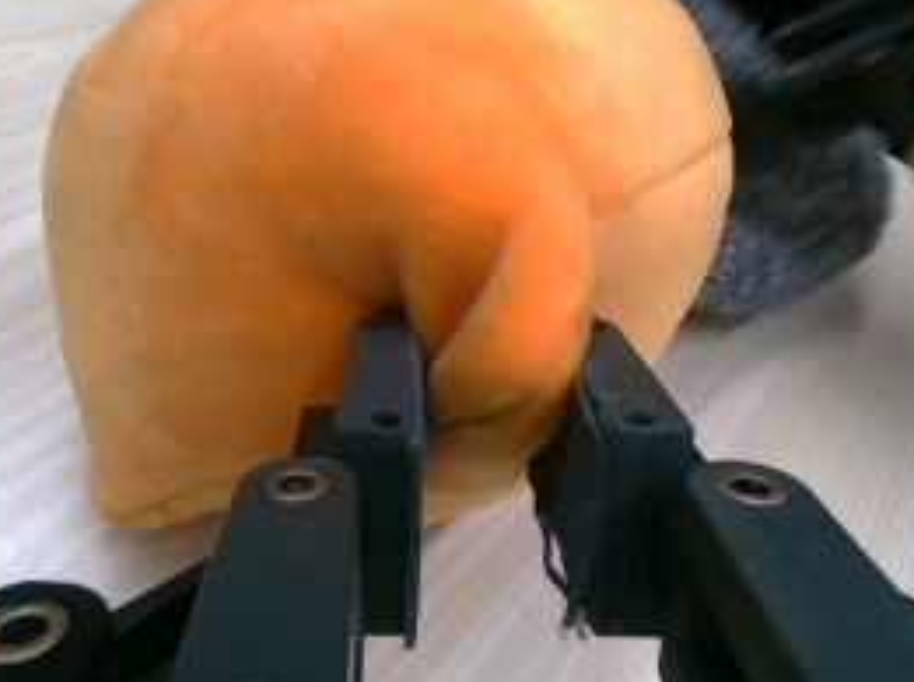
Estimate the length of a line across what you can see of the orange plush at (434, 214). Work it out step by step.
Actual size ≈ 9.9 cm
Edge pixels: (47, 224), (722, 208)
Size in the image = √((722 - 47)² + (224 - 208)²) = 675 px
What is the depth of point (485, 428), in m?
0.09
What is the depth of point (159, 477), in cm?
12.9
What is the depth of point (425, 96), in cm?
8.5
